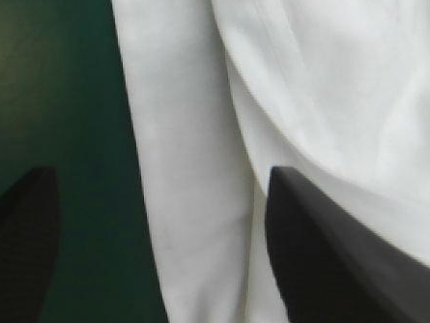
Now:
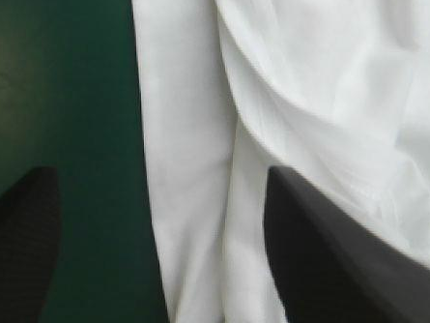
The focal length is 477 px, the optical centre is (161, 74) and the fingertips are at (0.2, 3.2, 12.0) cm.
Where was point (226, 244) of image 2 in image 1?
[249, 319]
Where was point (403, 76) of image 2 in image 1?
out of view
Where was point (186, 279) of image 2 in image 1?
out of view
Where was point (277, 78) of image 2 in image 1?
[304, 132]
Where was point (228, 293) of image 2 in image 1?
out of view
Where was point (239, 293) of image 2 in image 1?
out of view
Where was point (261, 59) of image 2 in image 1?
[282, 108]
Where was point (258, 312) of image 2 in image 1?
out of view
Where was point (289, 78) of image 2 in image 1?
[319, 131]
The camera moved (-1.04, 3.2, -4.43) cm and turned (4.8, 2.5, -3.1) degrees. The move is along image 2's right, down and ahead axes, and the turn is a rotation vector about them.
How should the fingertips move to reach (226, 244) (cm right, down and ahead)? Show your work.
Same point in image 1: (249, 319)
Lens distortion: small
Without the rotation = (249, 319) rotated by (-4.8, -2.5, 3.1) degrees = (216, 374)
Disparity in y = 374 - 244 = 130 px
Pixels from centre = 374 - 74 = 300 px
Depth = (focal length · move down - pixels from centre · move ahead) / disparity = (477 · 3.2 - 300 · (-4.43)) / 130 = (1526.4 - (-1329)) / 130 = 2855.4 / 130 = 22.0 cm
Right of the camera = (x - centre x) · depth / focal length = (226 - 161) · 22.0 / 477 = 3.0 cm
Down from the camera = (y - centre y) · depth / focal length = (244 - 74) · 22.0 / 477 = 7.8 cm
From the fingertips = (right, down, depth) - fingertips = (3.0, 7.8, 22.0) - (0.2, 3.2, 12.0) = (2.8, 4.6, 10.0) cm
Between the fingers? no
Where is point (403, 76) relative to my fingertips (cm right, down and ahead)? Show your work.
Same point in image 1: out of view, so can't triangulate
Depth by eye ≈ 20.9 cm
Right of the camera = (x - centre x) · depth / focal length = (403 - 161) · 20.9 / 477 = 10.6 cm
Down from the camera = (y - centre y) · depth / focal length = (76 - 74) · 20.9 / 477 = 0.1 cm
From the fingertips = (right, down, depth) - fingertips = (10.6, 0.1, 20.9) - (0.2, 3.2, 12.0) = (10.4, -3.1, 8.9) cm
Between the fingers? no
